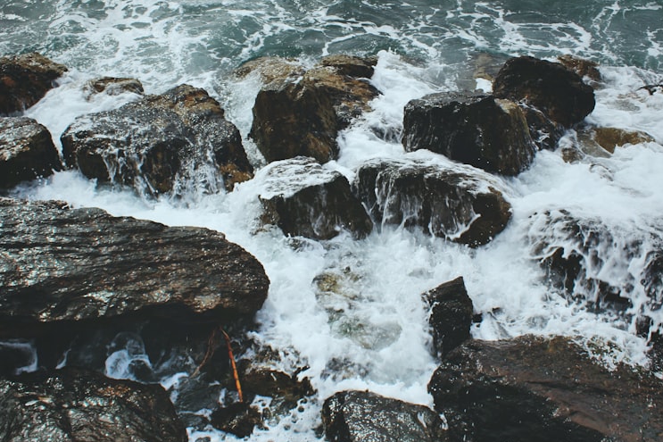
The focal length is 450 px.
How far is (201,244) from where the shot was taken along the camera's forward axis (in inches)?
187

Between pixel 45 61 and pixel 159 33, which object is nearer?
pixel 45 61

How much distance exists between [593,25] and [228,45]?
9.37m

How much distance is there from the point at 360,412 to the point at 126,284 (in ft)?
7.75

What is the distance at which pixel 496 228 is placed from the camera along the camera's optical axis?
216 inches

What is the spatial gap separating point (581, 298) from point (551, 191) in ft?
5.93

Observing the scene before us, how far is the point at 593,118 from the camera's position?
7.89m

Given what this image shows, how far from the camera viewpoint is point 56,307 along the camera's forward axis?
386 cm

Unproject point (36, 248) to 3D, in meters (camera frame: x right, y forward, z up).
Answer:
(-2.72, 4.18, -0.25)

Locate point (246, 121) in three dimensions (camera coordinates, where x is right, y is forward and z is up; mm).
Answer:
(-1491, 7841, 1757)

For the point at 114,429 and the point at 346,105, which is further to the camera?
the point at 346,105

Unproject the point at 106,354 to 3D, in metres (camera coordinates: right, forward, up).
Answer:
(-2.05, 4.20, -1.21)

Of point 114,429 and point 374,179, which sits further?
point 374,179

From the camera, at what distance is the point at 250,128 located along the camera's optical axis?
7705mm

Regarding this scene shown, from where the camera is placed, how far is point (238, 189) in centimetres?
619

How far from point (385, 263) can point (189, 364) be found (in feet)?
7.93

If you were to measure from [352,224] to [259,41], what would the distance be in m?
7.02

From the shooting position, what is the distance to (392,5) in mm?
12414

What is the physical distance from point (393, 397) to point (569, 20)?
39.1 feet

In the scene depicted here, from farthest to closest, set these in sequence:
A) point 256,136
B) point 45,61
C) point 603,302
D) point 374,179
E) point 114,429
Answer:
point 45,61 > point 256,136 > point 374,179 > point 603,302 > point 114,429

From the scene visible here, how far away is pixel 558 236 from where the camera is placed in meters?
5.14

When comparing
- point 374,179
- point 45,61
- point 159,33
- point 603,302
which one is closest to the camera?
point 603,302

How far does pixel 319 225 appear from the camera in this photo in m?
5.57
